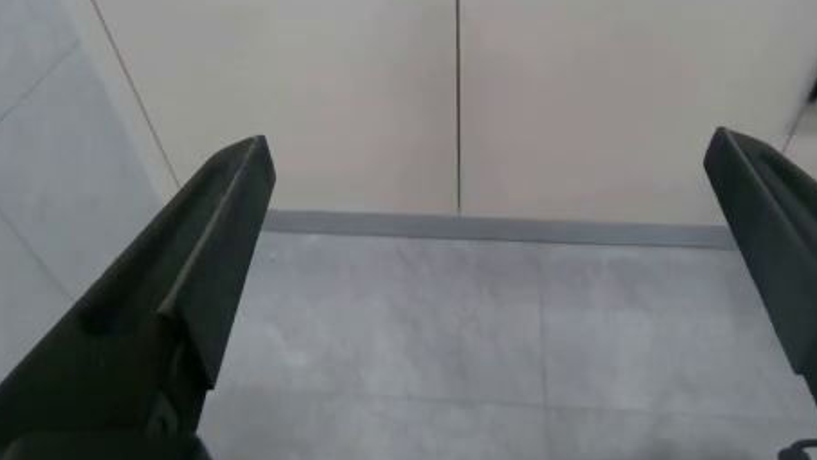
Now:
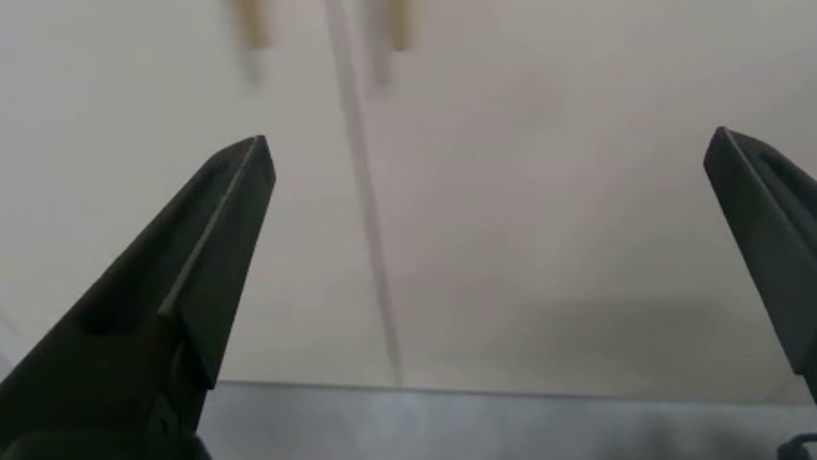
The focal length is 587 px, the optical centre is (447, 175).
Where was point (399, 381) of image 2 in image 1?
[460, 210]
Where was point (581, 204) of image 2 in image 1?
[606, 23]
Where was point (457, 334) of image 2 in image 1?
[508, 153]
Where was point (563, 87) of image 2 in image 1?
out of view
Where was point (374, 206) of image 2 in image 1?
[464, 25]
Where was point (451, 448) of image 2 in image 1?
[493, 276]
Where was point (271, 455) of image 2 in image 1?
[350, 281]
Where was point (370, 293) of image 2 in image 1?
[449, 109]
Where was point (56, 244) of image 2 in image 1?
[228, 64]
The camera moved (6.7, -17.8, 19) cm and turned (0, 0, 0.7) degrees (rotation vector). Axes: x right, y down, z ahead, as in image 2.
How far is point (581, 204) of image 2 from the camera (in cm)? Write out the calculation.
In image 1: (606, 23)
Lens distortion: small
Without the rotation = (606, 23) rotated by (0, 0, -0.7) degrees = (604, 21)
Disparity in y = 21 − 204 = -183 px
Pixels from centre = 21 − 175 = -154 px
Depth = (focal length × move down − pixels from centre × move ahead) / disparity = (587 × (-17.8) − (-154) × 19) / (-183) = (-10448.6 − (-2926)) / (-183) = -7522.6 / (-183) = 41.1 cm
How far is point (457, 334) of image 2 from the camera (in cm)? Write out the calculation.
In image 1: (508, 153)
Lens distortion: small
Without the rotation = (508, 153) rotated by (0, 0, -0.7) degrees = (508, 152)
Disparity in y = 152 − 334 = -182 px
Pixels from centre = 152 − 175 = -23 px
Depth = (focal length × move down − pixels from centre × move ahead) / disparity = (587 × (-17.8) − (-23) × 19) / (-182) = (-10448.6 − (-437)) / (-182) = -10011.6 / (-182) = 55.0 cm
